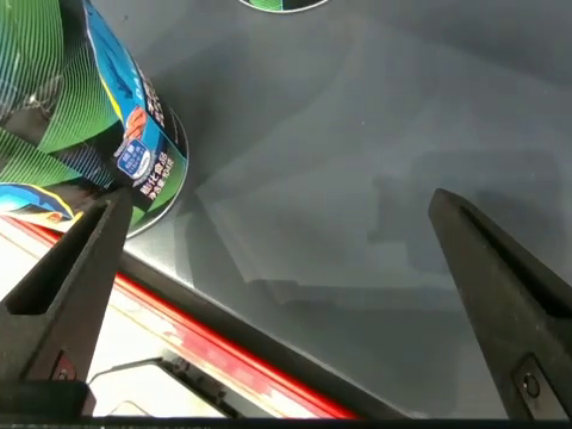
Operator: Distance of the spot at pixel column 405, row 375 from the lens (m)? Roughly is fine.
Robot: 0.14 m.
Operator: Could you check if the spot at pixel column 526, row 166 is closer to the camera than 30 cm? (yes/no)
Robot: Yes.
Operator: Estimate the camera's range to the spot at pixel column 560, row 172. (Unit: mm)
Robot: 153 mm.
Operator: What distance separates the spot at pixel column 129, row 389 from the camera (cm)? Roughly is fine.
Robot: 85 cm.
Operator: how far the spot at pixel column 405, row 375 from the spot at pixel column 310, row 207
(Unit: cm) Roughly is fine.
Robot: 7 cm.
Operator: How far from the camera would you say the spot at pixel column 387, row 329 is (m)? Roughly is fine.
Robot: 0.14 m.
